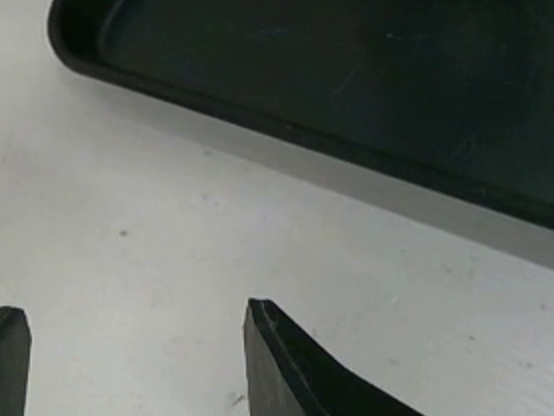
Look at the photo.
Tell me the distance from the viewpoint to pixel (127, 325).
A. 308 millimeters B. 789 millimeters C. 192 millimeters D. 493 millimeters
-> A
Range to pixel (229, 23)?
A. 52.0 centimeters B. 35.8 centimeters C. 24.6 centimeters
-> B
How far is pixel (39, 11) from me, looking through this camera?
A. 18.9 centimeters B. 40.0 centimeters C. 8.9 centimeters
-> B
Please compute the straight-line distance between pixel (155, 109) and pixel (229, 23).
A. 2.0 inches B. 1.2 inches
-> A
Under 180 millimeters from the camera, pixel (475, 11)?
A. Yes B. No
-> B
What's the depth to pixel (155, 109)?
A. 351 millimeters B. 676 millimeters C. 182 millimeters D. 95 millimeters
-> A
